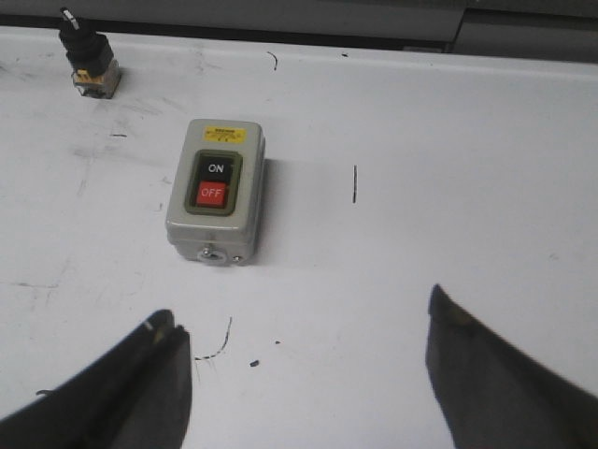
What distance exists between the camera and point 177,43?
0.460m

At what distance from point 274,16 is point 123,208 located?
236 millimetres

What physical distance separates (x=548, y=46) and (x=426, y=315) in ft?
1.013

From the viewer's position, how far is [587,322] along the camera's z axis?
1.050 ft

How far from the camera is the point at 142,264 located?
1.107 feet

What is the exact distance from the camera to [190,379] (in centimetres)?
12.4

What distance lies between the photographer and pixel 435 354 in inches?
4.28

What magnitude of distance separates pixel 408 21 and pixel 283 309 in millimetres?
302

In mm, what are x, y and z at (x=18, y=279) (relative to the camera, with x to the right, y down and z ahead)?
(-198, 47, 331)

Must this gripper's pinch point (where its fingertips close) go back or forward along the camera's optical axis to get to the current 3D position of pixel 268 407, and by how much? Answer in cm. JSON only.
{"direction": "forward", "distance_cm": 17.2}

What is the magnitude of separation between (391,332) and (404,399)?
0.140 feet

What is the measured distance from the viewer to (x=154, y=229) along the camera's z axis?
0.353m

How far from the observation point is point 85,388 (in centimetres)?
7.8

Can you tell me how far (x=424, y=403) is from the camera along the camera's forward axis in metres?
0.291

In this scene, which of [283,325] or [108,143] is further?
[108,143]

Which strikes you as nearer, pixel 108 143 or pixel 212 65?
pixel 108 143

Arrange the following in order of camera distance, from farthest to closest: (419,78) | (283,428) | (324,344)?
1. (419,78)
2. (324,344)
3. (283,428)

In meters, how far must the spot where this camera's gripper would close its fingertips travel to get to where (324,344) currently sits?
0.201

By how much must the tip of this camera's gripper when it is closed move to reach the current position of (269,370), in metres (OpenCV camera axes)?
(-0.020, 0.070, 0.183)

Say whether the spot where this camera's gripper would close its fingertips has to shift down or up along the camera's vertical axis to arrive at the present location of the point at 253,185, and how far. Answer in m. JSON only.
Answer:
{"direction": "up", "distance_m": 0.051}

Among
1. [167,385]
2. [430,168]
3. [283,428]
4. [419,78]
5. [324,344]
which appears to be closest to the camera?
[167,385]

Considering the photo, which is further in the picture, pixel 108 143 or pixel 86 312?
pixel 108 143

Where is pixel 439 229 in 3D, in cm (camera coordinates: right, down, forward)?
(11.1, 1.2, 35.7)

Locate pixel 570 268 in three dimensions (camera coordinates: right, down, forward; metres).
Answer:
(0.201, 0.041, 0.341)

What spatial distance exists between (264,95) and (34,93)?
21.0cm

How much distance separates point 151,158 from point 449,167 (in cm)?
25.0

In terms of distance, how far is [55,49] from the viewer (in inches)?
17.87
